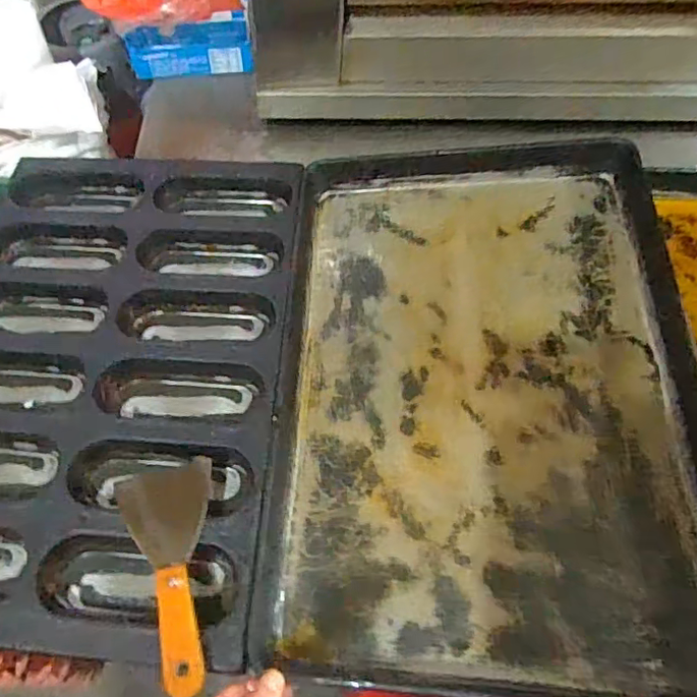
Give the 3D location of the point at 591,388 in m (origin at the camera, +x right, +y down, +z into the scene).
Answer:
(0.247, 0.041, 0.616)

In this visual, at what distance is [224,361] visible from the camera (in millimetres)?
653

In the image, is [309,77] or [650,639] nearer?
[650,639]

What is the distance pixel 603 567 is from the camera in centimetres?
52.8

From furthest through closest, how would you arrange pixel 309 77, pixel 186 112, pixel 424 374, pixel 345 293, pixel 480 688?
pixel 186 112
pixel 309 77
pixel 345 293
pixel 424 374
pixel 480 688

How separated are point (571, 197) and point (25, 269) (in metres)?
0.70

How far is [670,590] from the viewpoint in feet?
1.68

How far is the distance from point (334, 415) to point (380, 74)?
1.772 feet

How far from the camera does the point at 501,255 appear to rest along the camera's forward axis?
2.341ft

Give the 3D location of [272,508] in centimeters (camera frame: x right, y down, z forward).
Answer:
(-7.5, 15.3, 54.5)

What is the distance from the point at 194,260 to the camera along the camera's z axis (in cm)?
71.2

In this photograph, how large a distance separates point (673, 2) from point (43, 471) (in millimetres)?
1030

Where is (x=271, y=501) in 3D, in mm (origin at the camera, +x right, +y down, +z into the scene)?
(-76, 147, 547)

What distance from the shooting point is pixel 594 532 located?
0.54 meters

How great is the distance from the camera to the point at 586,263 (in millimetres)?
688

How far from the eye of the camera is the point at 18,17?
903 millimetres

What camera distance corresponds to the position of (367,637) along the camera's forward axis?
510 millimetres

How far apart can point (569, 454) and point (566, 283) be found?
204mm

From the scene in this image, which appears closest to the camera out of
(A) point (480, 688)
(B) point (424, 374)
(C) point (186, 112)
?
(A) point (480, 688)

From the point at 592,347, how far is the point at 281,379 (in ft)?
1.10

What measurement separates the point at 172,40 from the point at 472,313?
66.2 cm

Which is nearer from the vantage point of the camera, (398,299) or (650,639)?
(650,639)

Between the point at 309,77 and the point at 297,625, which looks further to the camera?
the point at 309,77
